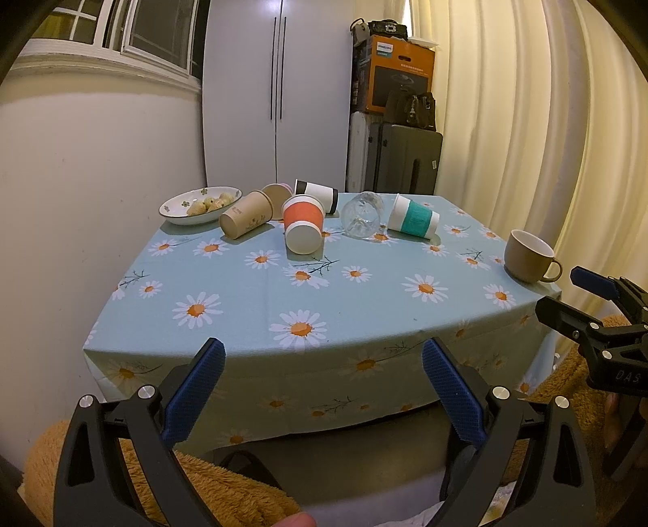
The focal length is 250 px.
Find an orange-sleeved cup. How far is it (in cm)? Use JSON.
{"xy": [302, 211], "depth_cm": 38.6}
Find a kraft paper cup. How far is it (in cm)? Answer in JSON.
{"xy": [253, 209], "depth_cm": 42.1}
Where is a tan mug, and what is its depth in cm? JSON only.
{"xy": [529, 257], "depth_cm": 31.4}
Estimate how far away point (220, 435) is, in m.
0.312
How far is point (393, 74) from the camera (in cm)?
111.0
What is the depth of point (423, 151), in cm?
120.8
